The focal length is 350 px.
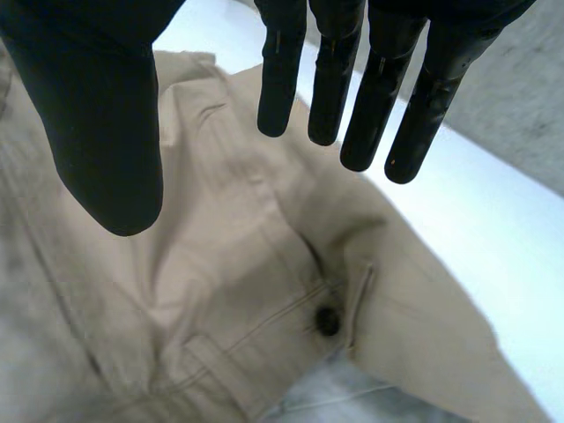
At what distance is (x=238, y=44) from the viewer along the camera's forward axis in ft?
2.098

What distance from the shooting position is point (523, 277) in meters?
0.364

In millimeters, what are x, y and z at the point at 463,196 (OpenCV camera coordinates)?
(247, -16, 462)

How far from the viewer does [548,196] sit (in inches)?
21.80

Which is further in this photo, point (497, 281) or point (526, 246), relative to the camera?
point (526, 246)

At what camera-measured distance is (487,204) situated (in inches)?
18.36

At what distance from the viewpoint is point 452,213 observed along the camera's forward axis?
1.380 ft

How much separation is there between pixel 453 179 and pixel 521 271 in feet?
0.543

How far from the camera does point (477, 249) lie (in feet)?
1.237

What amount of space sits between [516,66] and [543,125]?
105 mm

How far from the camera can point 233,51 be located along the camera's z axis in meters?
0.604

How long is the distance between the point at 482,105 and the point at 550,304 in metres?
0.394

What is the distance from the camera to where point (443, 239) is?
0.374m

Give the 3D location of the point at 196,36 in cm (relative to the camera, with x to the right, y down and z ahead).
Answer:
(-14.5, -30.1, 60.3)

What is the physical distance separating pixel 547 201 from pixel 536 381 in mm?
383

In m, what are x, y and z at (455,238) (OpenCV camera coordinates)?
(0.194, 0.033, 0.380)

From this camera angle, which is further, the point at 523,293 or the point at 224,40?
the point at 224,40

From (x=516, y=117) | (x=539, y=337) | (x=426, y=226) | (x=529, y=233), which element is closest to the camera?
(x=539, y=337)

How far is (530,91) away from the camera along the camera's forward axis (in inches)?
21.84

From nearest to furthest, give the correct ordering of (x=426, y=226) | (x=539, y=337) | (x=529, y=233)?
1. (x=539, y=337)
2. (x=426, y=226)
3. (x=529, y=233)

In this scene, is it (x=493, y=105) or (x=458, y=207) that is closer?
(x=458, y=207)

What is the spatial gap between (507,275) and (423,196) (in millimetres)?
125

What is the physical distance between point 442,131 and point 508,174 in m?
0.131
